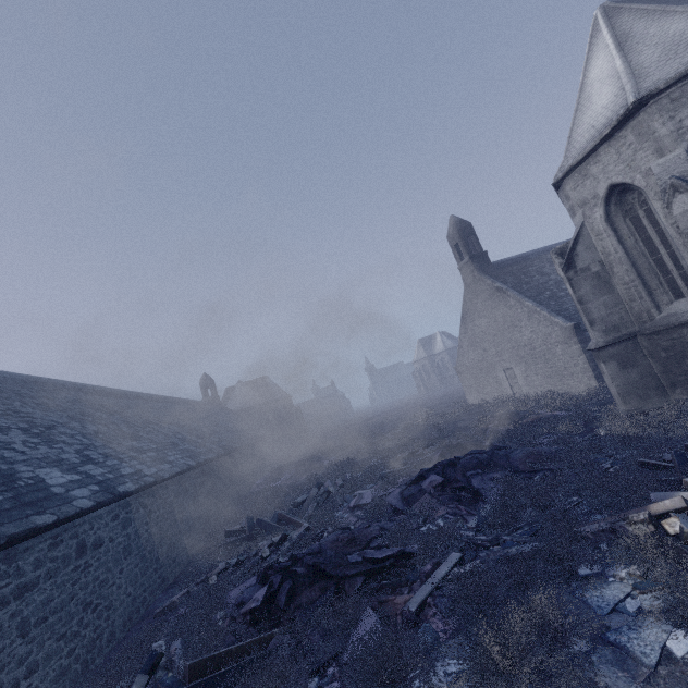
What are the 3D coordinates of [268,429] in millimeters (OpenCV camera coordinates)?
(-9588, 10854, 44324)

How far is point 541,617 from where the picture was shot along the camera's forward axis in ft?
12.5

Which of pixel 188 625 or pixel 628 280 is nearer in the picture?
pixel 188 625

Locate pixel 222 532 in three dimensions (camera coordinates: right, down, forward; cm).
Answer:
(-436, 679, 1255)

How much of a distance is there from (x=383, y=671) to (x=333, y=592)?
1.85 meters

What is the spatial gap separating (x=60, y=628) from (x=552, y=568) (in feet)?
26.6

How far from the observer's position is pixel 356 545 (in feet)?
24.0

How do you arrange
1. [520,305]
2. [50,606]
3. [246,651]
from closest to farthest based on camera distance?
[246,651]
[50,606]
[520,305]

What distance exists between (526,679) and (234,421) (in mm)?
34796

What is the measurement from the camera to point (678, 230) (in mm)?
8462

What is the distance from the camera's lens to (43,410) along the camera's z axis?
12.0 m

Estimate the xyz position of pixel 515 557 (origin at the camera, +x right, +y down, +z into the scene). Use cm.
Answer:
(245, 306, 499)

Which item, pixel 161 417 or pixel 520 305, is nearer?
pixel 520 305

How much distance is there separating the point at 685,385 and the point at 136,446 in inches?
681

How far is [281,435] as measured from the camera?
49894mm

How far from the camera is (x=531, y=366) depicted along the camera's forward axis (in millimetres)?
20060

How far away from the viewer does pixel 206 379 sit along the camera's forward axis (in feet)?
148

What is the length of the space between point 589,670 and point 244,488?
2074 cm

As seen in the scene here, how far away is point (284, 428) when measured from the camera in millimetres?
53456

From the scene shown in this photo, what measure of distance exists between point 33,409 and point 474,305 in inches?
930

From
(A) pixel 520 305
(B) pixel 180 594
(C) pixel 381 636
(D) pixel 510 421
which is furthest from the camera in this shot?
(A) pixel 520 305

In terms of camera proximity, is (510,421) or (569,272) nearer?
(569,272)

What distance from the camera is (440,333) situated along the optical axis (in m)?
77.3
